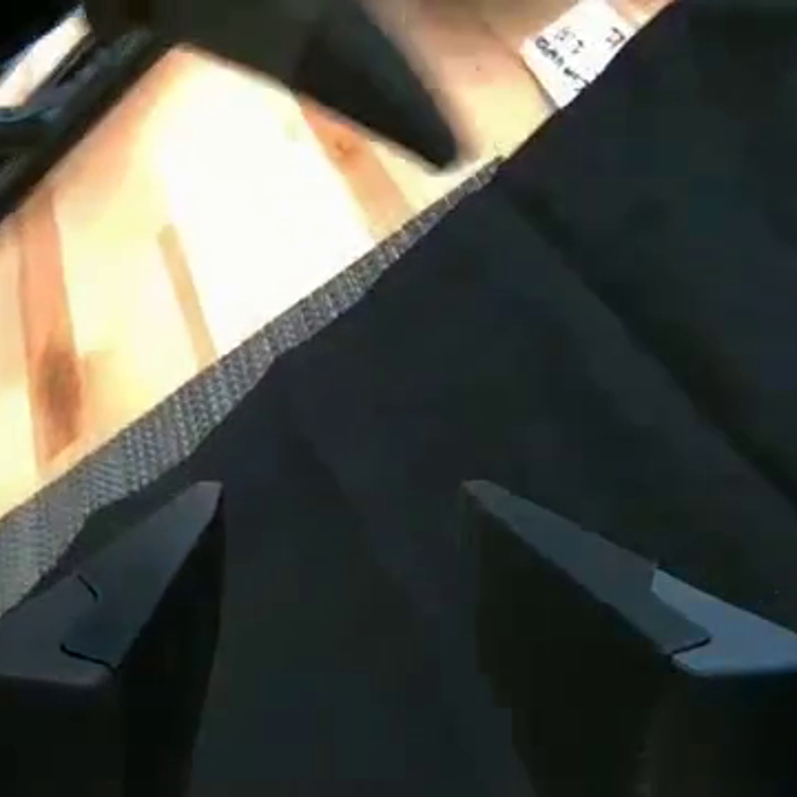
Q1. Figure out whether the ribbed grey placemat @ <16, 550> lies left or right of the hand.
A1. left

Q2. Figure out whether the white label @ <567, 54> lies left or right of the hand.
A2. right

Q3. Depth of the ribbed grey placemat from the viewer?
A3. About 399 mm from the camera.

